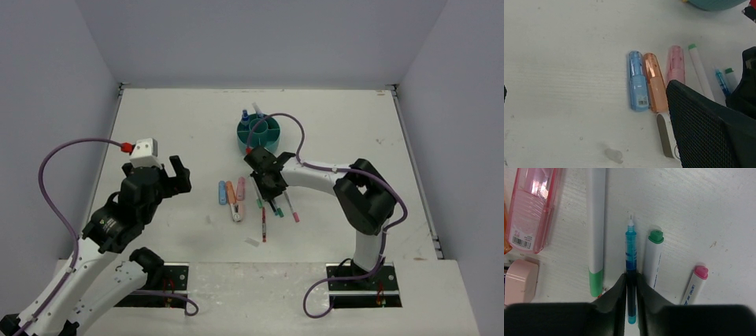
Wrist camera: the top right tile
The depth of the pink marker at (676, 65) is three hundred ninety-nine millimetres.
For the orange marker at (653, 83), the width is twenty-five millimetres.
Seen from the camera, the blue marker at (636, 81) lies at a depth of three hundred seventy-seven millimetres.
The actual length of the orange marker at (653, 83) is close to eighty-four millimetres.
A string stretched from the orange marker at (653, 83) to the pink marker at (676, 65) would measure forty-eight millimetres.
